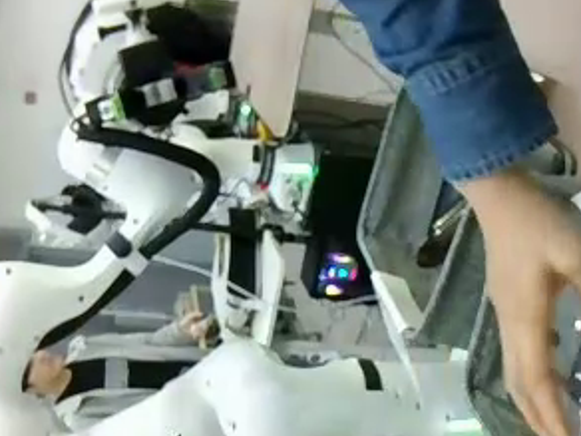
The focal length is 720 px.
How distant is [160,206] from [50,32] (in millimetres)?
5063

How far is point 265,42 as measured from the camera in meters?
2.193

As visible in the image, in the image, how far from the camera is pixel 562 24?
0.676m

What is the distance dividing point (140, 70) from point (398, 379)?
509 mm

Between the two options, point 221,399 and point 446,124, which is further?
point 221,399

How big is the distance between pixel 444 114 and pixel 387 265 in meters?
0.405

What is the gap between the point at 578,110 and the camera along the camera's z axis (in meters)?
0.640

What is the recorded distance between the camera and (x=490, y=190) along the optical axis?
45.7 cm

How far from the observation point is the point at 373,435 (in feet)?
3.033

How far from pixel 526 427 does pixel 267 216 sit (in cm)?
163.0

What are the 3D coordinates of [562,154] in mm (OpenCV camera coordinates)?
(251, -62, 643)

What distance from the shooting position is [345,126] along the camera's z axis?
2171mm

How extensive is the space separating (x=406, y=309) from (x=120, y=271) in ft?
1.248

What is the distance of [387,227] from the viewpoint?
0.910 m

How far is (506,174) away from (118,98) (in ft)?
1.452

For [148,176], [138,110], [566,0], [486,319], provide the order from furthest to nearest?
[148,176] > [138,110] > [566,0] > [486,319]

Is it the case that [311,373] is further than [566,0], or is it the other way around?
[311,373]

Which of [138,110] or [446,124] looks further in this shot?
[138,110]

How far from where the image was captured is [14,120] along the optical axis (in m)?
5.505

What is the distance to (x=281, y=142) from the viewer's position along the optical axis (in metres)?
1.970

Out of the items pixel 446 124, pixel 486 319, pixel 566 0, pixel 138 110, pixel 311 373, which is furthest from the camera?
pixel 311 373

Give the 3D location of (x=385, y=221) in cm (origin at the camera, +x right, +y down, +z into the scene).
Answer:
(11.9, 0.4, 91.3)

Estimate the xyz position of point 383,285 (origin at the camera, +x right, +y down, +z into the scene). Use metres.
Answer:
(0.100, 0.073, 0.785)
